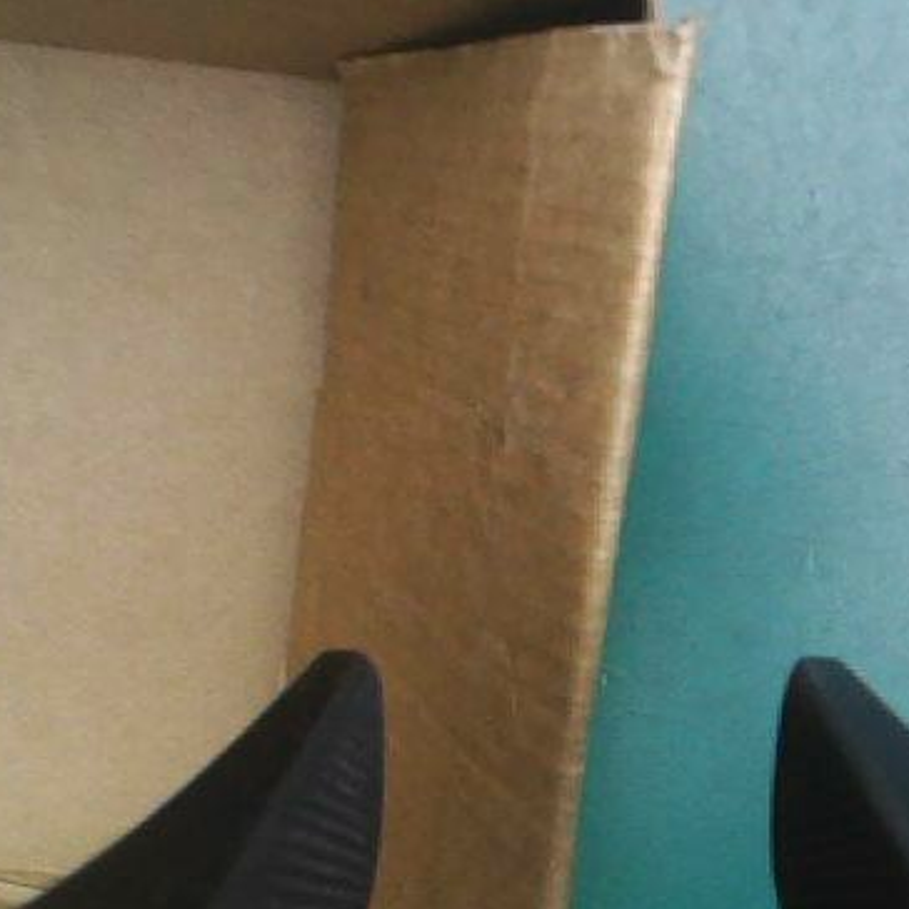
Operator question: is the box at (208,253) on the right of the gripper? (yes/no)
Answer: no
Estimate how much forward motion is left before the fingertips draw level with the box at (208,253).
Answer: around 13.5 cm
